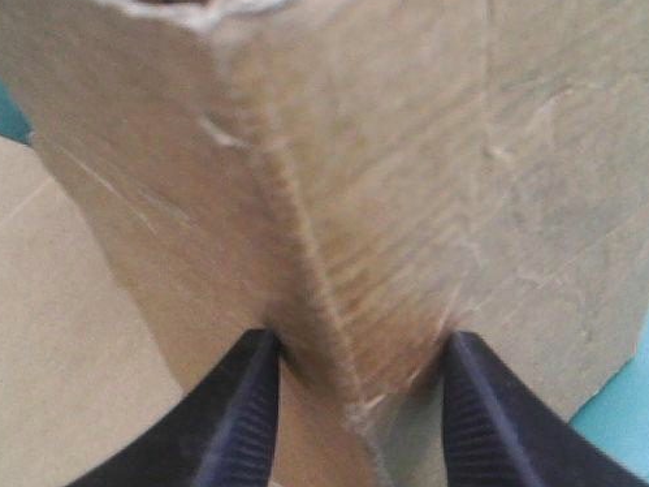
<question>Work out which of the spot at (641, 146) and the spot at (628, 48) is closer to the camera. Answer in a sentence.</question>
<answer>Pretty sure it's the spot at (628, 48).</answer>
<question>Need the farther of the spot at (389, 417) and the spot at (76, 254) from the camera. Answer in a sentence.</question>
<answer>I think the spot at (76, 254).</answer>
<question>Is it the spot at (440, 179) or the spot at (449, 363) that's closer to the camera? Answer in a sentence.</question>
<answer>The spot at (440, 179) is nearer the lens.</answer>
